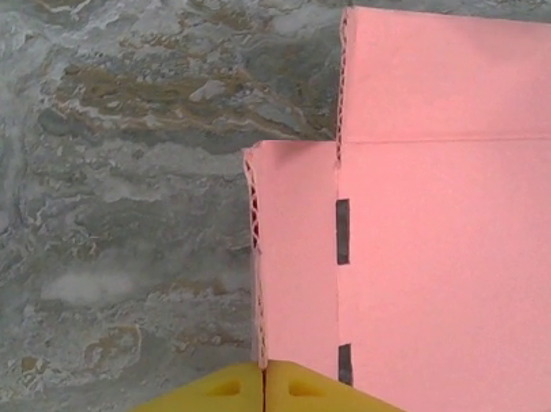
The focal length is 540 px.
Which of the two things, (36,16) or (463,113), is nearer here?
(463,113)

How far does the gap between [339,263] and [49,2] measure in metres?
0.181

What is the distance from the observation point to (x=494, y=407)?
0.186 m

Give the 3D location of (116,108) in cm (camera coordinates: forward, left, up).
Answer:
(22.5, 6.8, 4.2)

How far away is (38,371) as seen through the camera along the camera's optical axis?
18.9 centimetres

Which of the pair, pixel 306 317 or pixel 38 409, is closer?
pixel 306 317

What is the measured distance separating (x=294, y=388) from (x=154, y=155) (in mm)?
158

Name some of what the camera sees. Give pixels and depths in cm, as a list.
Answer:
- box (493,210): 18.2 cm

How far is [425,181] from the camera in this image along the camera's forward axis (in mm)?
171

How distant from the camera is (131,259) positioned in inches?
8.14

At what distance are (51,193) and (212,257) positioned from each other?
0.070 m

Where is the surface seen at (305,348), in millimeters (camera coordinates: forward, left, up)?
(154, -8, -41)

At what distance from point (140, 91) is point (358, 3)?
4.55 inches

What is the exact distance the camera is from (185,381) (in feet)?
0.643

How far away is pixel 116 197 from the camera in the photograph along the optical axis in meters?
0.213

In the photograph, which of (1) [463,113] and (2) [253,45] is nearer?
(1) [463,113]

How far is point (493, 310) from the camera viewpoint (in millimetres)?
184

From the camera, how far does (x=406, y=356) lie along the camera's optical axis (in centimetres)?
17.3
